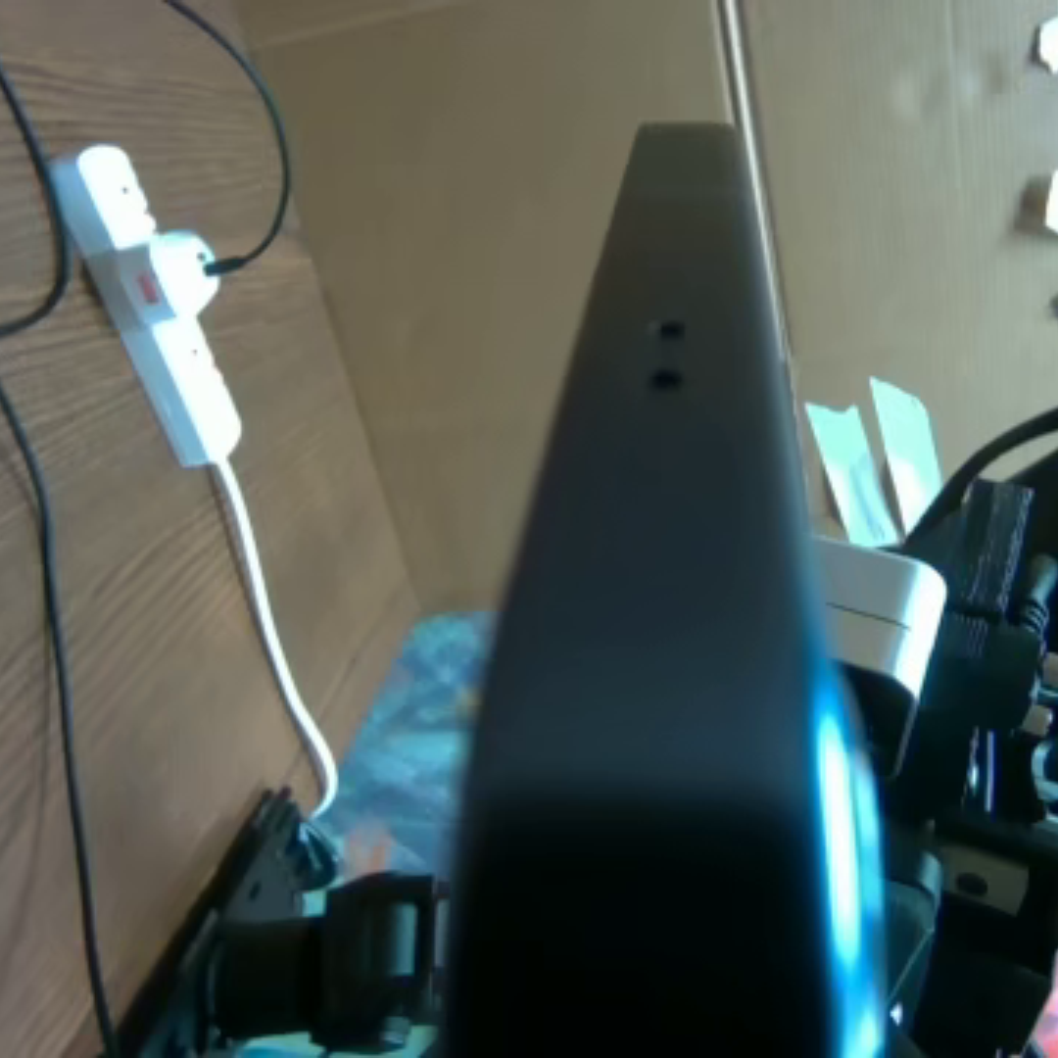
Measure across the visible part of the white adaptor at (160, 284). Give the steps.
Real span ≈ 20.2 cm
Endpoints: (96, 149), (236, 444)
Apparent span = sqrt((236 - 96)^2 + (444 - 149)^2) = 327 px
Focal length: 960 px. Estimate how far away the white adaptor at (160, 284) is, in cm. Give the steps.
Distance = focal length * real span / apparent span = 960 * 20.2 / 327 = 59.3 cm
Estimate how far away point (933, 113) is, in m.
0.876
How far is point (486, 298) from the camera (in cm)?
95.5
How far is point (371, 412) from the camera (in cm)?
100.3
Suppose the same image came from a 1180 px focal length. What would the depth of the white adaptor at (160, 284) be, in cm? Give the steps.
Distance = focal length * real span / apparent span = 1180 * 20.2 / 327 = 72.9 cm
